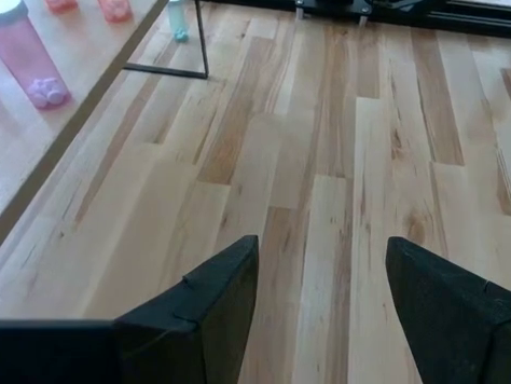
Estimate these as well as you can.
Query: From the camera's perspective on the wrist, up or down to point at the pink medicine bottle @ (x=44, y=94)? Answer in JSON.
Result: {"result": "up"}
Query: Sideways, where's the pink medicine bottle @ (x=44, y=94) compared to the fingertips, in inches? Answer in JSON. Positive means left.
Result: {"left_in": 6.8}
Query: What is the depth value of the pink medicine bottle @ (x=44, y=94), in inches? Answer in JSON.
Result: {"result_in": 8.6}
